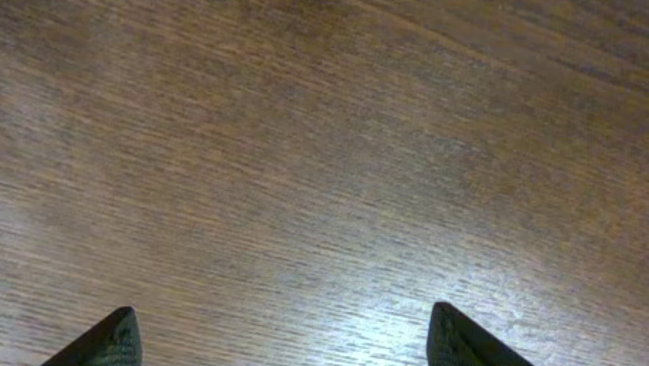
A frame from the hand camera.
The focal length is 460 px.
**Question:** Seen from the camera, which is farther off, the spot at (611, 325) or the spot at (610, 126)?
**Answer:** That would be the spot at (611, 325).

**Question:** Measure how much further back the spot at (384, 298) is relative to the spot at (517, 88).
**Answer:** About 2 centimeters.

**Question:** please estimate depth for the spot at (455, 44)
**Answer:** 13 centimeters from the camera.

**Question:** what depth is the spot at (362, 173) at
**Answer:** Estimated at 14 centimeters.

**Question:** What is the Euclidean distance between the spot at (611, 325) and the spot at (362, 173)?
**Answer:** My estimate is 11 centimeters.

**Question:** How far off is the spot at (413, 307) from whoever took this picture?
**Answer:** Estimated at 16 centimeters.

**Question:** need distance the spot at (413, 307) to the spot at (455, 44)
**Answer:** Straight line: 9 centimeters.

